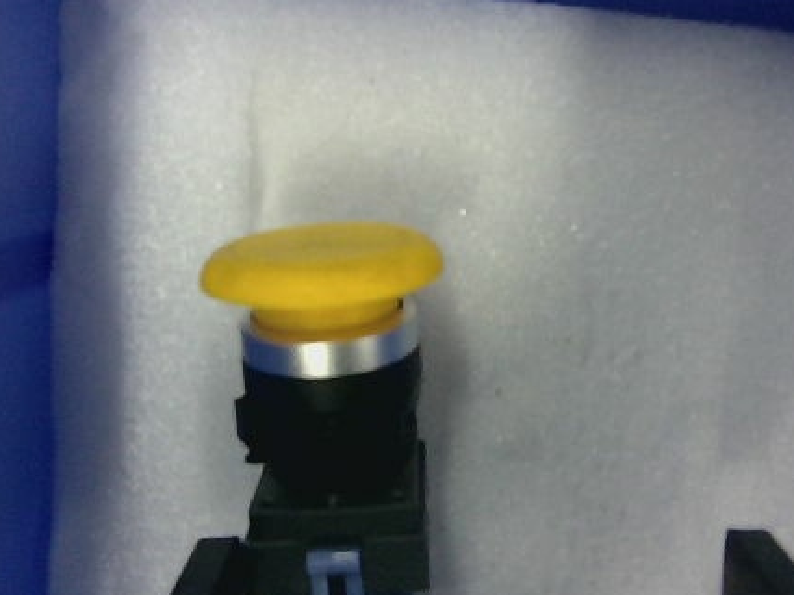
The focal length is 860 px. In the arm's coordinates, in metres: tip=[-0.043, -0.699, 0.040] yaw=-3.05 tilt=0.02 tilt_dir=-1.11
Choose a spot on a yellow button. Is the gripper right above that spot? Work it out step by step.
Yellow button: at (323, 362)
Spot straight below the gripper: (474, 537)
Error right in the picture ≈ -0.024 m
Error up in the picture ≈ 0.043 m
Picture right, in the arm's axes = (cos(yaw), sin(yaw)) = (cos(-3.05), sin(-3.05)) = (-0.996, -0.091)
Picture up, in the arm's axes = (-sin(yaw), cos(yaw)) = (0.091, -0.996)
Move = error right * picture right + error up * picture up = -0.024 * (-0.996, -0.091) + 0.043 * (0.091, -0.996) = (0.028, -0.041) m
Target = tip + move = (-0.043, -0.699) + (0.028, -0.041) = (-0.015, -0.740) m
Length of the move = sqrt(0.028^2 + (-0.041)^2) = 0.050 m
Lined up (within 0.02 m)? 0.050 >= 0.02, so no
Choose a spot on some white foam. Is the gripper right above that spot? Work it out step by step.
White foam: at (650, 273)
Spot straight below the gripper: (474, 537)
Error right in the picture ≈ 0.035 m
Error up in the picture ≈ 0.052 m
Picture right, in the arm's axes = (cos(yaw), sin(yaw)) = (cos(-3.05), sin(-3.05)) = (-0.996, -0.091)
Picture up, in the arm's axes = (-sin(yaw), cos(yaw)) = (0.091, -0.996)
Move = error right * picture right + error up * picture up = 0.035 * (-0.996, -0.091) + 0.052 * (0.091, -0.996) = (-0.030, -0.055) m
Target = tip + move = (-0.043, -0.699) + (-0.030, -0.055) = (-0.073, -0.754) m
Length of the move = sqrt((-0.030)^2 + (-0.055)^2) = 0.063 m
Lined up (within 0.02 m)? 0.063 >= 0.02, so no
